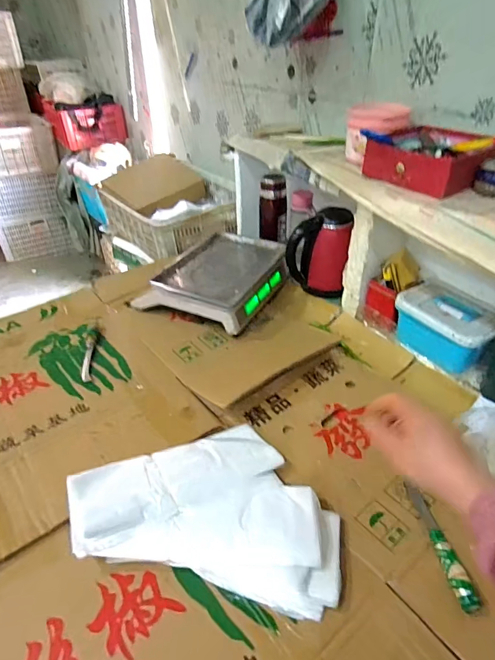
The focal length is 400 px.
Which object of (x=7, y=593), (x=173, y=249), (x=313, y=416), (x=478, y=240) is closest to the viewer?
(x=7, y=593)

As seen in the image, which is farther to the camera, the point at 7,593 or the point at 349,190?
the point at 349,190

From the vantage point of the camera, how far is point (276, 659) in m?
0.464

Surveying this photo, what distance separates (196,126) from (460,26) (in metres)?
1.128

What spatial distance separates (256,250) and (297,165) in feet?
0.842

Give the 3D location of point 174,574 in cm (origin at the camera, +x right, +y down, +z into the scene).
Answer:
(-9.6, 32.3, 53.5)

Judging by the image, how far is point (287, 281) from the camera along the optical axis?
1126mm

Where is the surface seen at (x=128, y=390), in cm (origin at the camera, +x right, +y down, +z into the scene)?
(-24.1, 12.3, 81.5)

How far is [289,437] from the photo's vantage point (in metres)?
0.724

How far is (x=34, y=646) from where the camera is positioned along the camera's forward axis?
476 millimetres

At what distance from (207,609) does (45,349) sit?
2.200ft

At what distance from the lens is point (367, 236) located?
0.865m

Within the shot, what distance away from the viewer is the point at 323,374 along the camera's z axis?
850 mm

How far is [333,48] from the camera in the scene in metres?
0.973

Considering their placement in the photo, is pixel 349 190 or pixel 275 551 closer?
pixel 275 551

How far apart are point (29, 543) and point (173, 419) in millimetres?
282

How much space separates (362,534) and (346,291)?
0.558m

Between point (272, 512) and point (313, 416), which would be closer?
point (272, 512)

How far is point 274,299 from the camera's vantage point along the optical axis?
108.2 cm

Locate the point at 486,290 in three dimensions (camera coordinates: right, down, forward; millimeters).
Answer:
(501, -82, 848)

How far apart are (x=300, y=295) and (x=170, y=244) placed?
0.480 meters

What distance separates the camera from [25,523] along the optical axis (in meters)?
0.589

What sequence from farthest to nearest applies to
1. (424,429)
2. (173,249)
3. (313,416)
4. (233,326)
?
1. (173,249)
2. (233,326)
3. (313,416)
4. (424,429)
